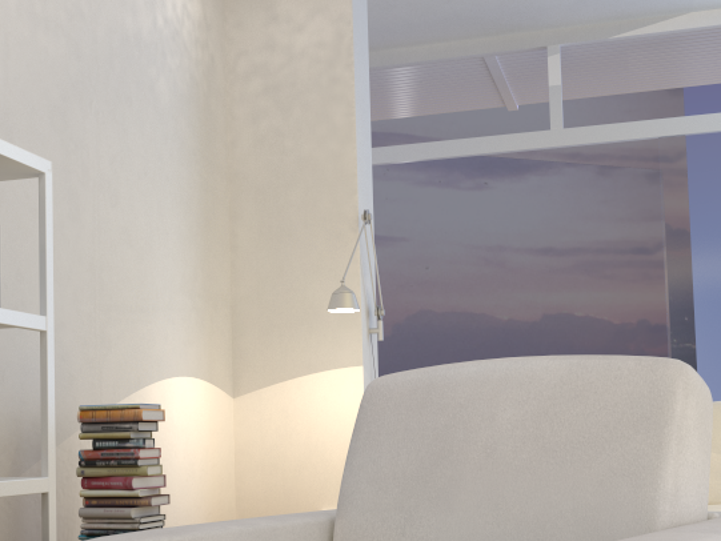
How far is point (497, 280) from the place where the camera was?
14103 millimetres

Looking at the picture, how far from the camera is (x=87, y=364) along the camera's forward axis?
15.0 feet

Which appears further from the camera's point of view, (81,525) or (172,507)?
(172,507)

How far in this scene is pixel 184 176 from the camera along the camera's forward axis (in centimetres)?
574

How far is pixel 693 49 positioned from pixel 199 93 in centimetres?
448

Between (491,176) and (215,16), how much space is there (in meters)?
8.26

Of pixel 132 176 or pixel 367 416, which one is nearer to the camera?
pixel 367 416

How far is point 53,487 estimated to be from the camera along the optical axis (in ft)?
10.9

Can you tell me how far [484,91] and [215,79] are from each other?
13.1ft

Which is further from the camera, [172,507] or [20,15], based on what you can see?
[172,507]

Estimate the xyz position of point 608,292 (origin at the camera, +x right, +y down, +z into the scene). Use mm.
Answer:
(3025, 282, 14785)

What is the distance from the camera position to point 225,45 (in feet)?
21.2

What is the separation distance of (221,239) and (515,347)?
8357 millimetres

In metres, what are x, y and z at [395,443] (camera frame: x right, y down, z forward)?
(0.06, 0.32, 2.15)

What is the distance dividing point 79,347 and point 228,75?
7.78ft

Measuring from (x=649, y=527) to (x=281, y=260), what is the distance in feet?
14.8

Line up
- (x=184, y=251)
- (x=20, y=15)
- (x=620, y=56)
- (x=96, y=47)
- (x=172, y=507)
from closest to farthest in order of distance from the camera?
(x=20, y=15) < (x=96, y=47) < (x=172, y=507) < (x=184, y=251) < (x=620, y=56)

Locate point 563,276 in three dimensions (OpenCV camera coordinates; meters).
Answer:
(2.43, 0.08, 14.52)

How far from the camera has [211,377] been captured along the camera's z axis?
5901mm

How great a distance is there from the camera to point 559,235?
14581 mm

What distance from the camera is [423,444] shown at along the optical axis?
212 centimetres

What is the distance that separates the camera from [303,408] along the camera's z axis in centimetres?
610

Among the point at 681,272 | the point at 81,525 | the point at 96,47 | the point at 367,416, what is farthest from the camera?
the point at 681,272
